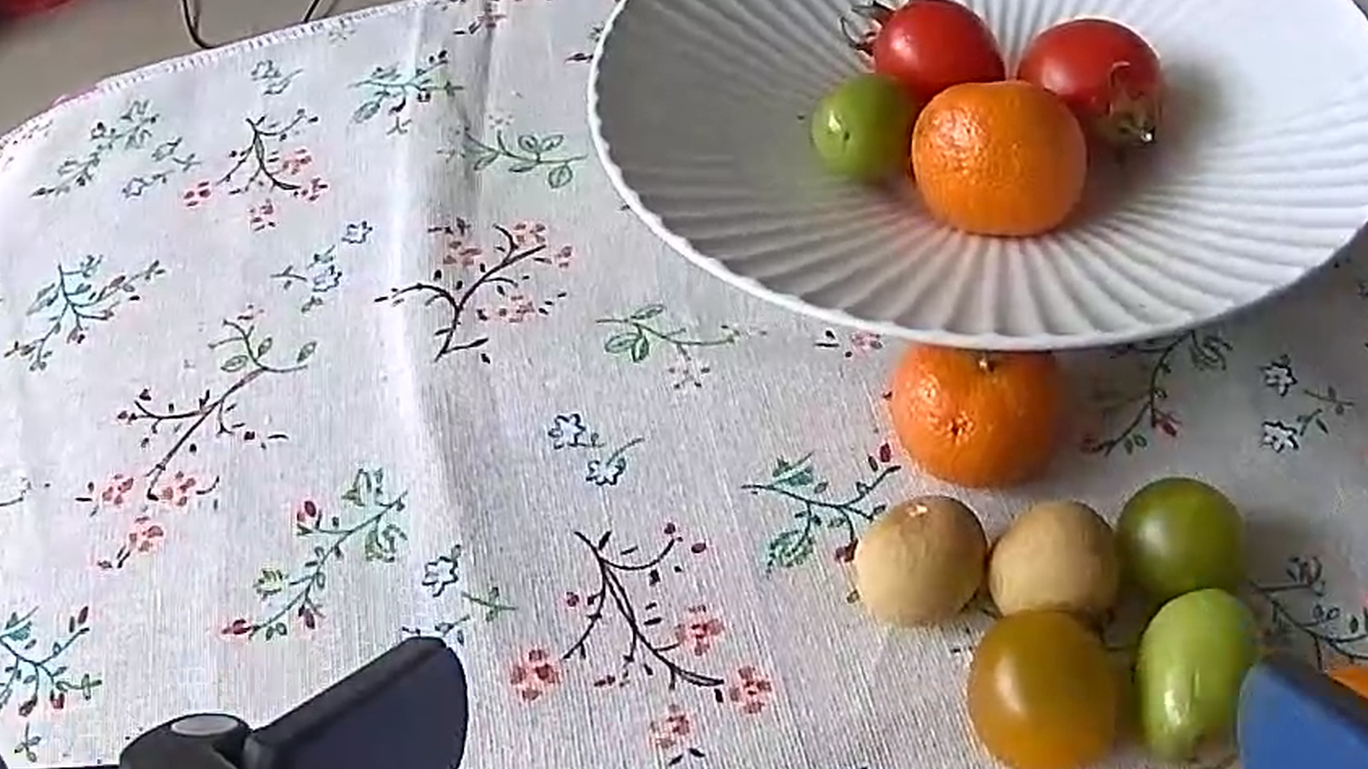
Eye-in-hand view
### With the gripper at the image centre, which of its sides is more likely to bump the white ribbed plate at pixel (1281, 135), right or left? Format: JSON
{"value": "right"}

### Hooking the white ribbed plate at pixel (1281, 135) and towing it leftward across the picture would take it which way, away from the centre or toward the centre? Format: JSON
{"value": "toward the centre"}

